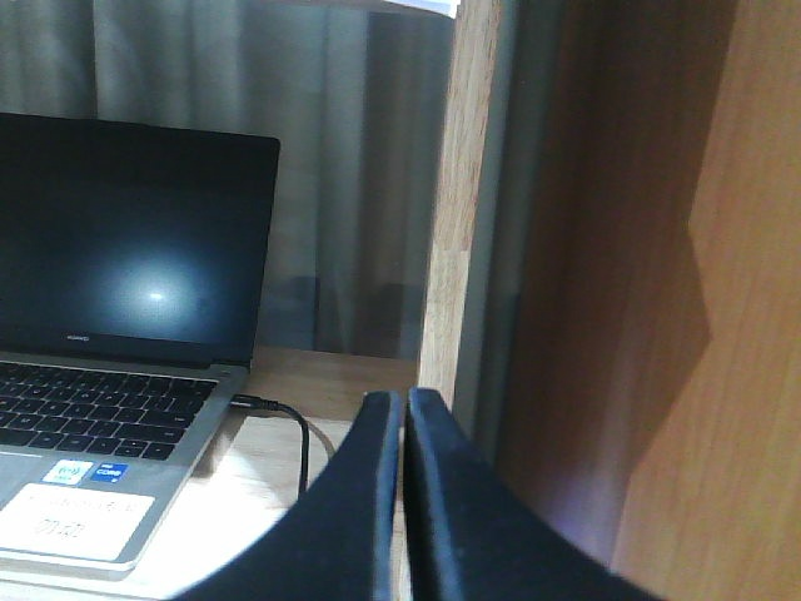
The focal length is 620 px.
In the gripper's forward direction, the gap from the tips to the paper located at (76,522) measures 18.5 centimeters.
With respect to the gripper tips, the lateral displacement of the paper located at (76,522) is 18.4 centimeters to the left.
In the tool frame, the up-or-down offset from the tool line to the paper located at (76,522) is 18.7 centimeters down.
